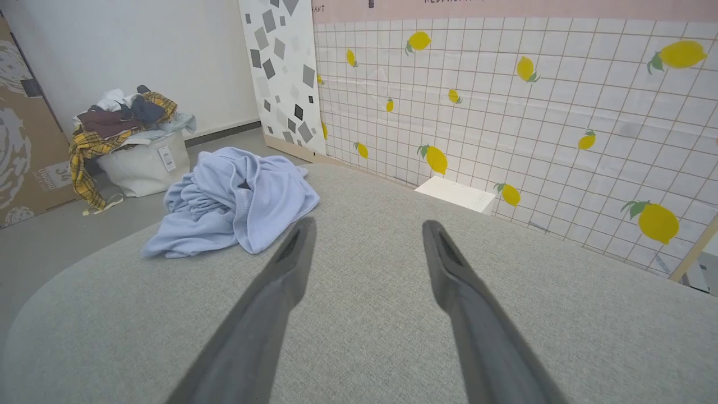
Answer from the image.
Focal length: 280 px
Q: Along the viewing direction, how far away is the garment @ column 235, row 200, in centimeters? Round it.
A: Roughly 32 centimeters from the viewpoint.
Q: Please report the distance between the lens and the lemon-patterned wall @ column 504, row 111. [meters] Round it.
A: Depth: 0.76 meters.
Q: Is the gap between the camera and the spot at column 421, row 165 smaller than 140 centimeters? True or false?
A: True.
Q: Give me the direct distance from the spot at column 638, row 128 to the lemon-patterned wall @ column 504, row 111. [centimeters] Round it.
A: Estimated: 29 centimeters.
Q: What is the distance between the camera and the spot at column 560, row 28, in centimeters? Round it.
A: About 61 centimeters.
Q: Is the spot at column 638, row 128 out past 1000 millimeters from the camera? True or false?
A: False.
